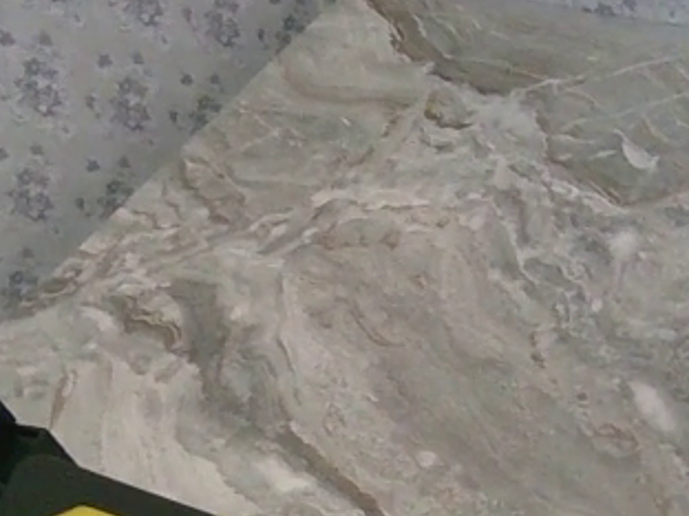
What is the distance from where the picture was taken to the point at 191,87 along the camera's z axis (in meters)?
0.781

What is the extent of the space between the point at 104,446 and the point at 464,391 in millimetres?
229

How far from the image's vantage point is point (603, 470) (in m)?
0.427

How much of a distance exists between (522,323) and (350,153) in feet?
0.692

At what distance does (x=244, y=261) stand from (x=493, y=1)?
297 mm

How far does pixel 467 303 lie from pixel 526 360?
0.187 feet

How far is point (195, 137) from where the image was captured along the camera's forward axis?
2.395 feet

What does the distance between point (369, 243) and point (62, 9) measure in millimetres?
309

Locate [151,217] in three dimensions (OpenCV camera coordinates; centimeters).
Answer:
(-15.2, -3.2, 67.6)

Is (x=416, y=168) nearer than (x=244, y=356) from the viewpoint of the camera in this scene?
No

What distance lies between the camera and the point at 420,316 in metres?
0.526

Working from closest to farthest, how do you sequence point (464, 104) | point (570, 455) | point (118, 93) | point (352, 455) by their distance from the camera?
point (570, 455) → point (352, 455) → point (464, 104) → point (118, 93)

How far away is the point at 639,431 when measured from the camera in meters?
0.436

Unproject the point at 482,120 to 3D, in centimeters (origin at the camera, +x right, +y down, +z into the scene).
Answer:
(9.3, -9.3, 62.9)

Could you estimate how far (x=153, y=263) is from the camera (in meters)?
0.637

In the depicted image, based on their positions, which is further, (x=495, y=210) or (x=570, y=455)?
(x=495, y=210)

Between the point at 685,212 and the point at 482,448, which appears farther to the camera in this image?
the point at 685,212

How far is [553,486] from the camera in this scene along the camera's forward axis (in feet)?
1.407

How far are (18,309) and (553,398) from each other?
412 mm

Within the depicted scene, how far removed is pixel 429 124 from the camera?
2.116 feet

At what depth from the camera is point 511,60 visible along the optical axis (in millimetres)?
664

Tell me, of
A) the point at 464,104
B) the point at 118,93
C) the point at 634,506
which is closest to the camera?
the point at 634,506

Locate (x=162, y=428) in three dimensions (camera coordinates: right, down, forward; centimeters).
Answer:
(-11.4, 10.7, 52.7)
